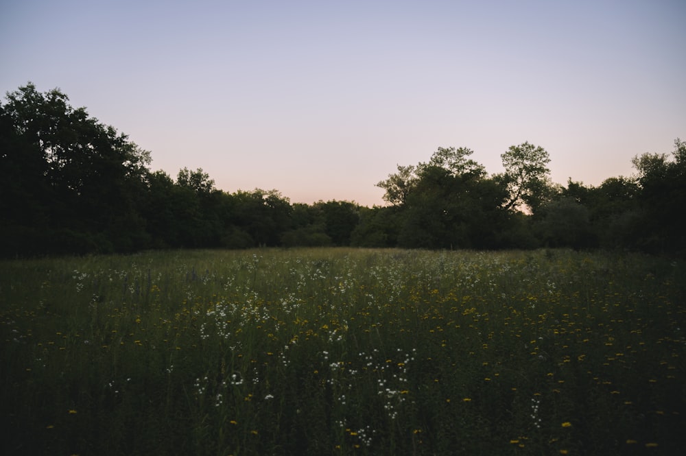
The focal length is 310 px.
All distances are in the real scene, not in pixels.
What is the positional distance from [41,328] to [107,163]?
18875mm

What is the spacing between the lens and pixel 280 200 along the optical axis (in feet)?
145

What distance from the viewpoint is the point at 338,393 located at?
3438 millimetres

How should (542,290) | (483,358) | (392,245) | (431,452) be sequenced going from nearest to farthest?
(431,452) → (483,358) → (542,290) → (392,245)

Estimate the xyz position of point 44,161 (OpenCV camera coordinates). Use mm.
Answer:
(-18415, -4102, 19078)

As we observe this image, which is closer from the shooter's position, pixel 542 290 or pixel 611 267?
pixel 542 290

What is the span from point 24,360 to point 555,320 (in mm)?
7728

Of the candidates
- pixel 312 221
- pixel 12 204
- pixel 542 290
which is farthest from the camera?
pixel 312 221

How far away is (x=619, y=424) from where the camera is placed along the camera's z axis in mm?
2662

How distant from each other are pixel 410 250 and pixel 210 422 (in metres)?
17.9

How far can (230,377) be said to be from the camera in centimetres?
382

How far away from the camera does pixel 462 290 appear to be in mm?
7176

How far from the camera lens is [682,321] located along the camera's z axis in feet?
15.3

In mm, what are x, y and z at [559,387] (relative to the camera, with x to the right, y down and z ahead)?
(2350, 1728, 3361)

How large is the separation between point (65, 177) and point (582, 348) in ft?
86.3

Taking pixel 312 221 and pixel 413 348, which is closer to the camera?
pixel 413 348

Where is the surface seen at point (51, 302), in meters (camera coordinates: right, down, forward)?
(-6.38, 1.63, 6.77)

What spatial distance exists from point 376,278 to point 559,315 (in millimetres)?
4350

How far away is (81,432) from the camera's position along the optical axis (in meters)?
2.94

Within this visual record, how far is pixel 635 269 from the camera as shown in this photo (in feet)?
28.7

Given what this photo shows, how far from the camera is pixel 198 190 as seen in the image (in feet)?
138

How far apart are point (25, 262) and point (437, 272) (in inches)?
585

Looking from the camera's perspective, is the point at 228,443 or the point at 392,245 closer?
the point at 228,443
